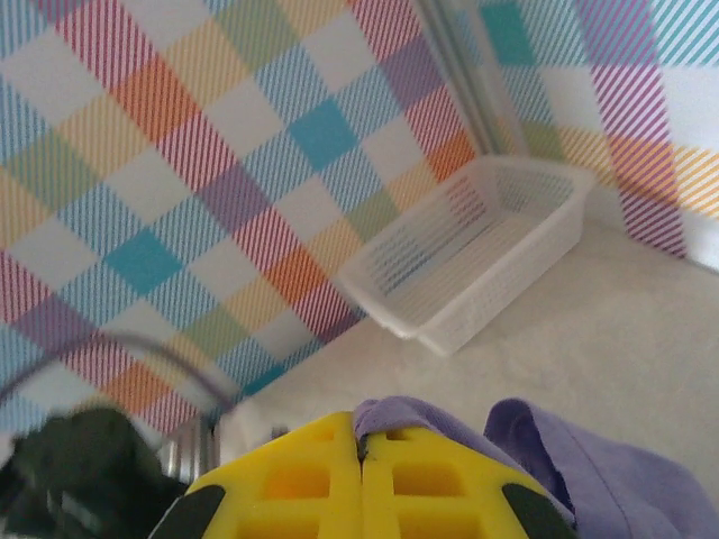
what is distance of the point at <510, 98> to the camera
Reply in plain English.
The z-distance from the camera to the point at <510, 98> is 26.3 inches.

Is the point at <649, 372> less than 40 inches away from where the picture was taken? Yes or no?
Yes

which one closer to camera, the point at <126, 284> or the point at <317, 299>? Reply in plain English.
For the point at <126, 284> versus the point at <317, 299>, closer to the camera is the point at <126, 284>.

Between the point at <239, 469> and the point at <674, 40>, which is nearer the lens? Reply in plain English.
In the comparison between the point at <674, 40> and the point at <239, 469>, the closer to the camera is the point at <239, 469>.

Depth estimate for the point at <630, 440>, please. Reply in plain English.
The z-distance from the camera to the point at <630, 440> is 16.8 inches.

